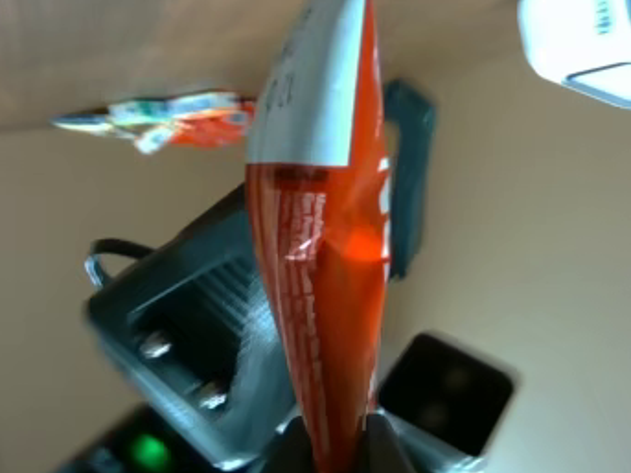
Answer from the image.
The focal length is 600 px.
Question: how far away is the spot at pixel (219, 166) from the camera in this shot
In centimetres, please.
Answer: 107 centimetres

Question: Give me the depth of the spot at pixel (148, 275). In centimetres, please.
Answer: 16 centimetres

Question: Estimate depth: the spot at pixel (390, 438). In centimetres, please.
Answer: 8 centimetres

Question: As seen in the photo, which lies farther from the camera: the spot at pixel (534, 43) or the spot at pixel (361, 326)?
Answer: the spot at pixel (534, 43)

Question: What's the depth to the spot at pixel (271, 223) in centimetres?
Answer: 9 centimetres

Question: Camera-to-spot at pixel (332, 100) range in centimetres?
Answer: 8 centimetres

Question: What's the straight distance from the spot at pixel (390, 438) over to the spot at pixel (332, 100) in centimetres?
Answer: 5 centimetres

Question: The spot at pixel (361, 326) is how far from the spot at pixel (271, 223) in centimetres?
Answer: 2 centimetres

